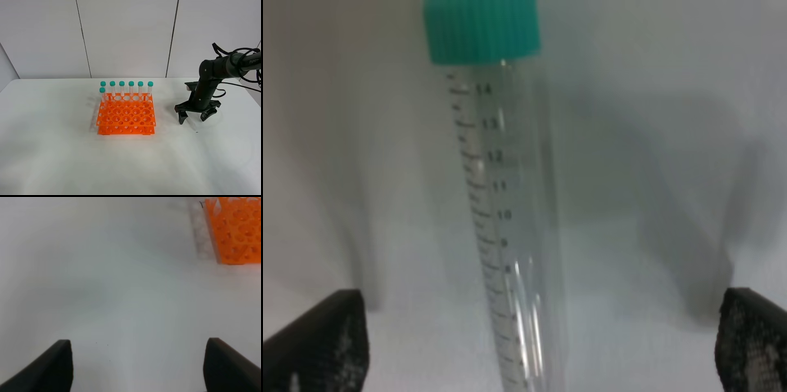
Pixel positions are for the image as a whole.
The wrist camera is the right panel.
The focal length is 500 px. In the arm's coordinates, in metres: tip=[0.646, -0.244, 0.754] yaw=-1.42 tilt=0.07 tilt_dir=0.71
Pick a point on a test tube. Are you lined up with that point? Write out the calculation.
Test tube: pixel (510, 245)
Spot straight below the gripper: (536, 305)
Gap right in the picture ≈ -0.007 m
Gap up in the picture ≈ 0.017 m
Picture right, in the arm's axes = (cos(yaw), sin(yaw)) = (cos(-1.42), sin(-1.42)) = (0.150, -0.989)
Picture up, in the arm's axes = (-sin(yaw), cos(yaw)) = (0.989, 0.150)
Move = gap right × picture right + gap up × picture up = -0.007 × (0.150, -0.989) + 0.017 × (0.989, 0.150) = (0.016, 0.009) m
Goal = tip + move = (0.646, -0.244) + (0.016, 0.009) = (0.662, -0.235) m
Length of the move = √(0.016² + 0.009²) = 0.018 m
Lined up (within 0.02 m)? 0.018 < 0.02, so yes
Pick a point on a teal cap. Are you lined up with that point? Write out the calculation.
Teal cap: pixel (482, 30)
Spot straight below the gripper: (536, 305)
Gap right in the picture ≈ -0.012 m
Gap up in the picture ≈ 0.067 m
Picture right, in the arm's axes = (cos(yaw), sin(yaw)) = (cos(-1.42), sin(-1.42)) = (0.150, -0.989)
Picture up, in the arm's axes = (-sin(yaw), cos(yaw)) = (0.989, 0.150)
Move = gap right × picture right + gap up × picture up = -0.012 × (0.150, -0.989) + 0.067 × (0.989, 0.150) = (0.064, 0.022) m
Goal = tip + move = (0.646, -0.244) + (0.064, 0.022) = (0.710, -0.222) m
Length of the move = √(0.064² + 0.022²) = 0.068 m
Lined up (within 0.02 m)? 0.068 ≥ 0.02, so no
